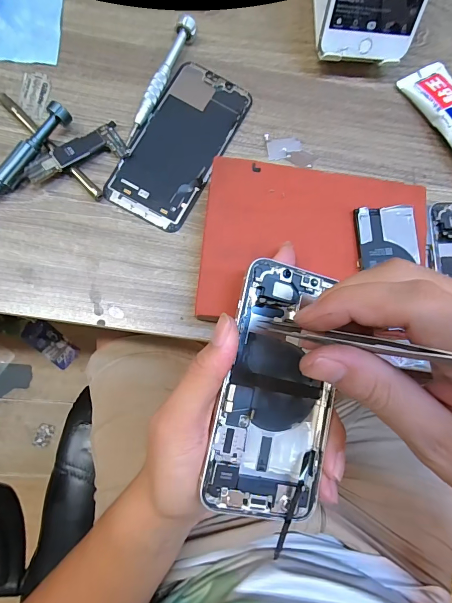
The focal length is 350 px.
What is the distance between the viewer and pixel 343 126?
0.309m

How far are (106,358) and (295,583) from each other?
11.74 inches

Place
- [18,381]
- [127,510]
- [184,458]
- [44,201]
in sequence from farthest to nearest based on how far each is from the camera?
[18,381]
[44,201]
[127,510]
[184,458]

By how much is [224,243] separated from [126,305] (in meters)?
0.089

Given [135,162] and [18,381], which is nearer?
[135,162]

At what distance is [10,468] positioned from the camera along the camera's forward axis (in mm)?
915

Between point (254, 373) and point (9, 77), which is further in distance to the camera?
point (9, 77)

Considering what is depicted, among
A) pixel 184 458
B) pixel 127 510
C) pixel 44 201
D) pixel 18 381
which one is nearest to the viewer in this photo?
pixel 184 458

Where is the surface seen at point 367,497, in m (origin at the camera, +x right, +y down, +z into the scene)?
(0.167, 0.231, 0.412)

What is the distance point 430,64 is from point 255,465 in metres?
0.372

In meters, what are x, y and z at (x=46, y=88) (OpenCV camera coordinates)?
(-0.146, -0.174, 0.286)

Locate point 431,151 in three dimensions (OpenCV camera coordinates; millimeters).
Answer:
(182, -133, 314)

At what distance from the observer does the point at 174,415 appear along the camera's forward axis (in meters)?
0.194

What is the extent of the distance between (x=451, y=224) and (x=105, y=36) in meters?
0.332

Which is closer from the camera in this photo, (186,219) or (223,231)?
(223,231)

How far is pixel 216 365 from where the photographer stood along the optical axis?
0.636ft

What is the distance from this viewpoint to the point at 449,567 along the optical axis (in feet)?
1.317

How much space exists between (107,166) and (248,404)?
0.704 feet

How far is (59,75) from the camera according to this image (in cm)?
28.9

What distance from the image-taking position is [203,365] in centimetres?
19.5

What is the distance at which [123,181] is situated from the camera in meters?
0.279

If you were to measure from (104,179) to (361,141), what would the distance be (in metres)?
0.222

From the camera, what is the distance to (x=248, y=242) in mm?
243
